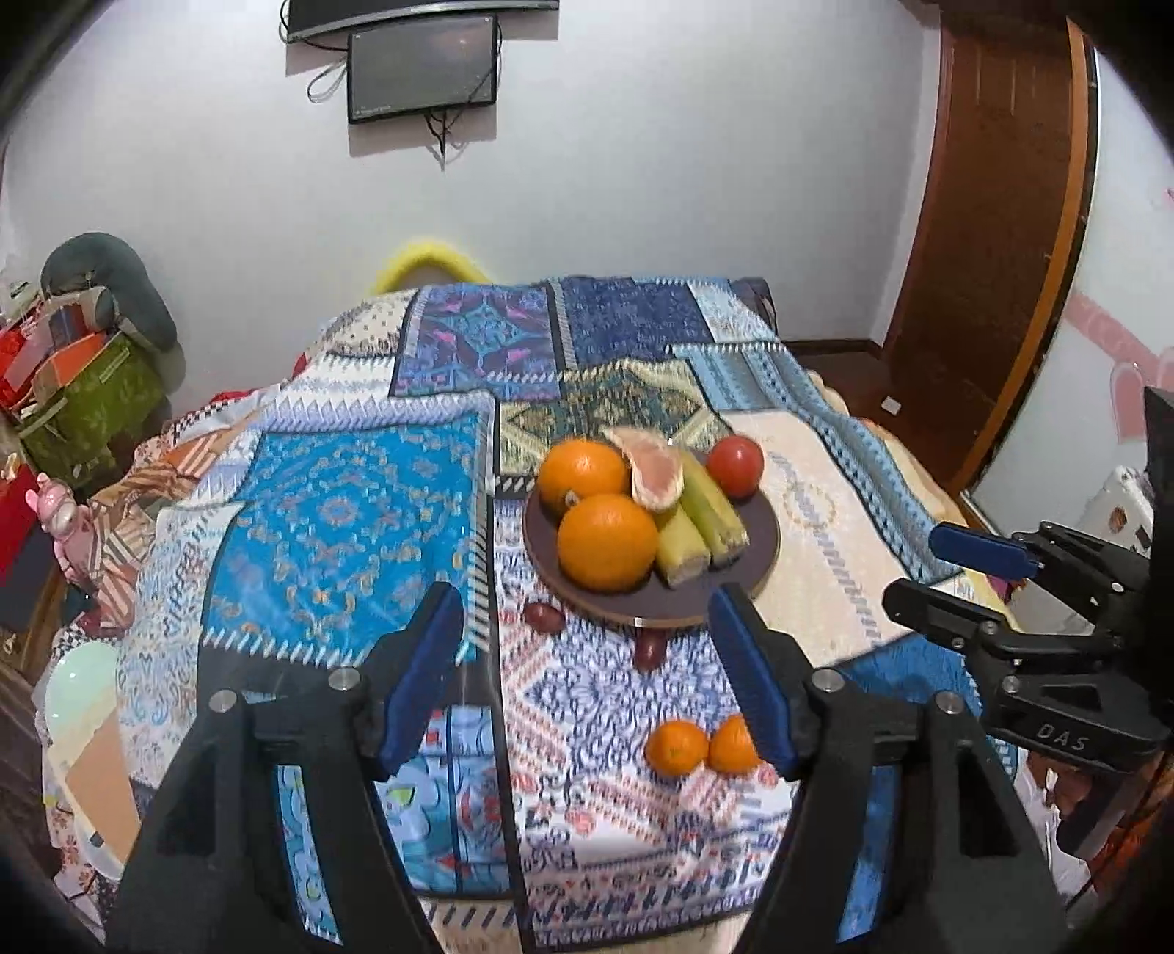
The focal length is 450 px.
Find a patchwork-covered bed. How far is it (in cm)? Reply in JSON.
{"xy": [353, 514], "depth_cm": 32.0}
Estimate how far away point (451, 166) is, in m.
1.006
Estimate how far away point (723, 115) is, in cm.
107.8
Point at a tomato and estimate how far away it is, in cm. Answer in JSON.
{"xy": [736, 467], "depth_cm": 34.1}
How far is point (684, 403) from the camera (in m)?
0.487
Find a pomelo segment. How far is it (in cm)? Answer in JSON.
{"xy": [650, 470], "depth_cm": 30.6}
